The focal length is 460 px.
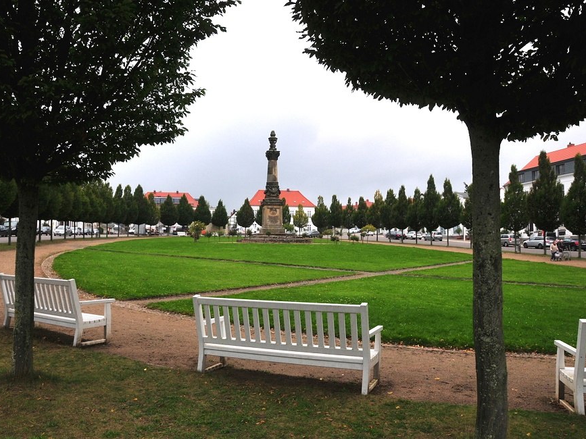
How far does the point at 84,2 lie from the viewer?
4476 mm

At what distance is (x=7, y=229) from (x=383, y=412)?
205 feet

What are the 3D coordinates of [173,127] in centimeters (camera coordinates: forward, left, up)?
(648, 168, 129)

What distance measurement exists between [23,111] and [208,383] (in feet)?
11.4

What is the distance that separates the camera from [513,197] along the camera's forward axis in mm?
47139

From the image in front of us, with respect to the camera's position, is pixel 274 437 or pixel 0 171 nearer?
pixel 274 437

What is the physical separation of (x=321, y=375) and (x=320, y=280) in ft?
38.8

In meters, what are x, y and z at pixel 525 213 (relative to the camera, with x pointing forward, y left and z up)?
(43.91, -21.78, 0.60)

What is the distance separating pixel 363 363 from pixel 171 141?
3.95 metres

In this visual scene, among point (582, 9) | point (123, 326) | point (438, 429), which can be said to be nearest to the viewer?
point (582, 9)

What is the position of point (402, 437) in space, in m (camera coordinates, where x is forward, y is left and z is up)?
(3.83, -0.90, -1.79)

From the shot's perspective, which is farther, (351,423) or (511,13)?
(351,423)

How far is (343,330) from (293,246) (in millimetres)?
35909

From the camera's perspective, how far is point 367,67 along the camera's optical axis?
378 centimetres

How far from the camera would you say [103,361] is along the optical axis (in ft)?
20.0

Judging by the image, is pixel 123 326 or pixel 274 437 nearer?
pixel 274 437

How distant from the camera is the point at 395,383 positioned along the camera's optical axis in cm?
546

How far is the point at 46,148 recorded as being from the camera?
5.25 metres

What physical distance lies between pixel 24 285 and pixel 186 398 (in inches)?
90.8

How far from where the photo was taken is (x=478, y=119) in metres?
3.53

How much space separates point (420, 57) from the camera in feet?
12.1

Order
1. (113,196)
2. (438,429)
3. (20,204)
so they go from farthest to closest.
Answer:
(113,196) → (20,204) → (438,429)

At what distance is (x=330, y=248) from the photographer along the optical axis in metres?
40.2
